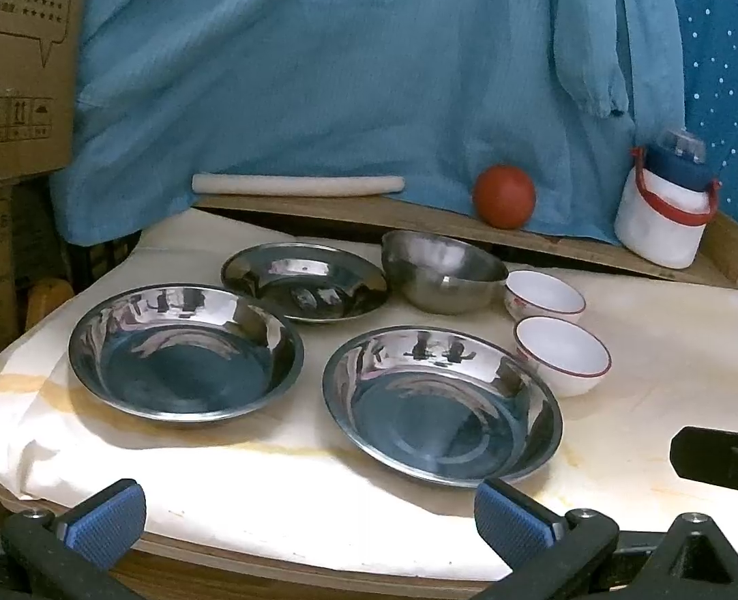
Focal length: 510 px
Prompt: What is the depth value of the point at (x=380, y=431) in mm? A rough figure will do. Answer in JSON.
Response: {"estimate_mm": 325}

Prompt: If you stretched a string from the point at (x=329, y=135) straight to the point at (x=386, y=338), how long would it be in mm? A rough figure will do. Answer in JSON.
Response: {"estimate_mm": 273}

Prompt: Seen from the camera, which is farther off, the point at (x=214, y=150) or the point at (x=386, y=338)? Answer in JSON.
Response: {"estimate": "point at (x=214, y=150)"}

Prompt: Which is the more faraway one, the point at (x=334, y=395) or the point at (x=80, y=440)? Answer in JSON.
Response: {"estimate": "point at (x=334, y=395)"}

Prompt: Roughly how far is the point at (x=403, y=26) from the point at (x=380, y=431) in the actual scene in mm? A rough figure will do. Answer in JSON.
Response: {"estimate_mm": 428}

